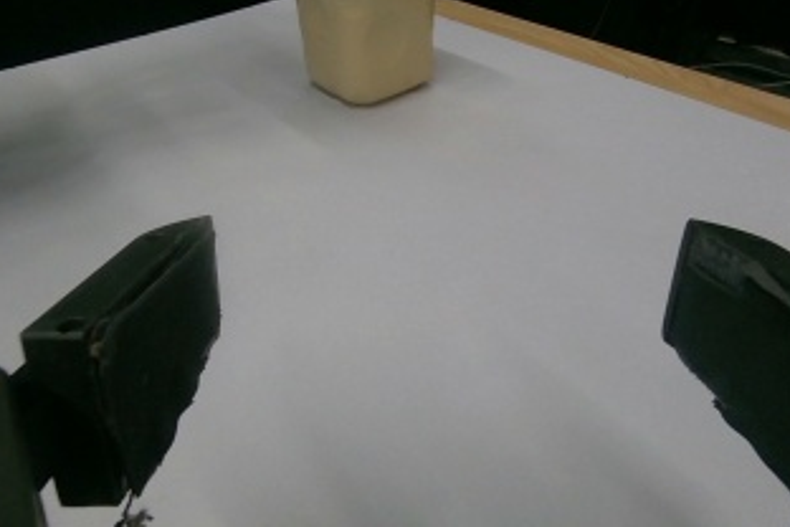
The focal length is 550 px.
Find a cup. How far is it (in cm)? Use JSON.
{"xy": [363, 16], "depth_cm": 36.6}
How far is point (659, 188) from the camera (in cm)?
31.8
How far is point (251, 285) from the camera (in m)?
0.273
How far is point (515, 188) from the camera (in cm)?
32.5
